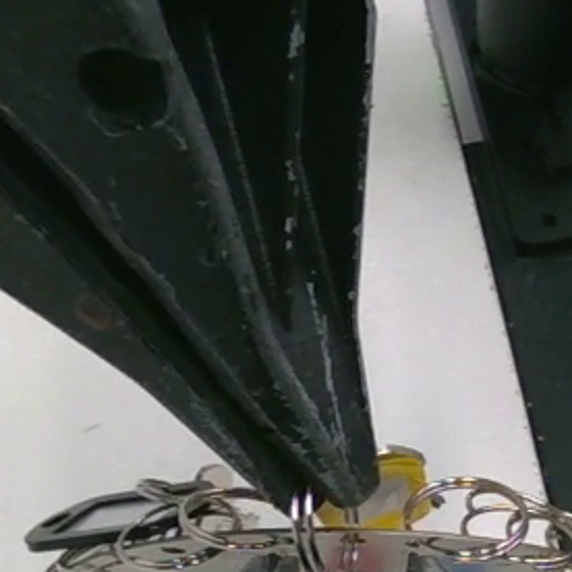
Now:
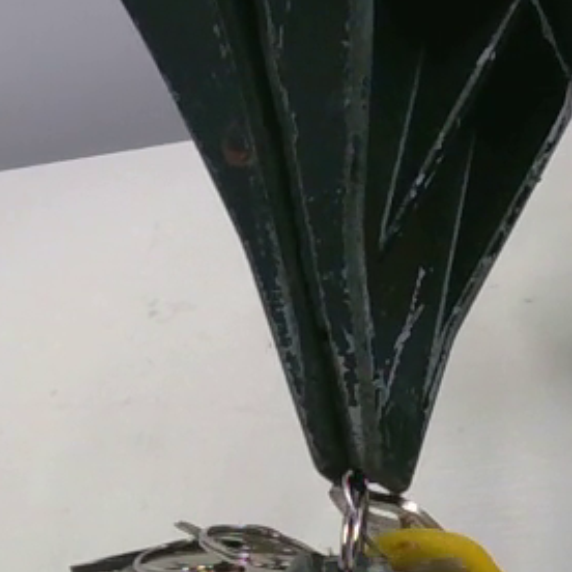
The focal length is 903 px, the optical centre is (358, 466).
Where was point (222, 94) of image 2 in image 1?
moved
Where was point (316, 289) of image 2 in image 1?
moved
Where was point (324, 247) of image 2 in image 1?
moved
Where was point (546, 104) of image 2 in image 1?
moved
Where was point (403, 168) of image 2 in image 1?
moved
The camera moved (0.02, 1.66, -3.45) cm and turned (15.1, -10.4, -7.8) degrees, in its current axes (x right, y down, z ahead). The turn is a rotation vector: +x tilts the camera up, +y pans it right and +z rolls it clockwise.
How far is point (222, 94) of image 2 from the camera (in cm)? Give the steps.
Match in image 1: it moved, so can't triangulate
Depth by eye ≈ 12.1 cm
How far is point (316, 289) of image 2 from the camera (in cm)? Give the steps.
Match in image 1: it moved, so can't triangulate
Depth by eye ≈ 12.7 cm
